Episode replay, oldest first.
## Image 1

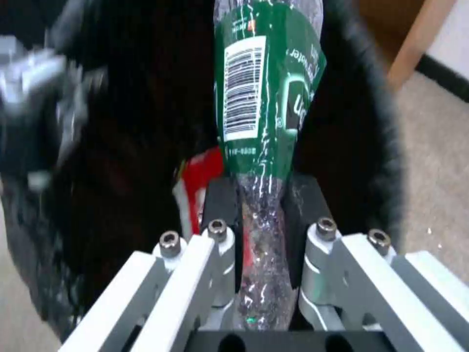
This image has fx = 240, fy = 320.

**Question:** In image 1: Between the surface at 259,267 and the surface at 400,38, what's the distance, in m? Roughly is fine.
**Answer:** 0.73 metres

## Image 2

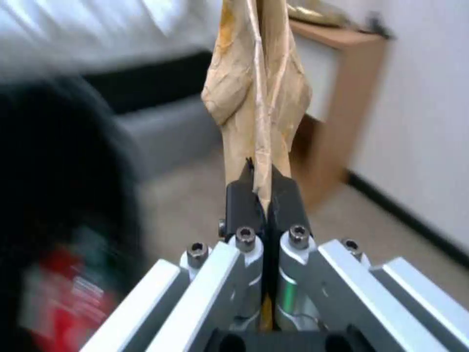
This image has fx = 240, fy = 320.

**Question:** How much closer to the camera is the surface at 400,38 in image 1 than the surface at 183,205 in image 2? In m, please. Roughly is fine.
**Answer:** 0.17 metres

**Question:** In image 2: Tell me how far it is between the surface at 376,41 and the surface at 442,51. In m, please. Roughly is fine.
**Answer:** 0.20 metres

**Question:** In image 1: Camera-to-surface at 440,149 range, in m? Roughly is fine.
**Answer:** 0.71 metres

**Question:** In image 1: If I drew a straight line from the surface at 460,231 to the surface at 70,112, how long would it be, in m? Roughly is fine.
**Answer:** 0.80 metres

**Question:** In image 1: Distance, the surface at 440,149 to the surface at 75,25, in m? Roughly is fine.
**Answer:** 0.91 metres

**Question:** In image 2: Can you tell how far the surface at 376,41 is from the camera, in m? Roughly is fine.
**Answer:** 0.67 metres

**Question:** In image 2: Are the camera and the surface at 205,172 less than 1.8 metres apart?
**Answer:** Yes

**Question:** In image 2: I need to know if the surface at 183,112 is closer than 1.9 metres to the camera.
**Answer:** Yes

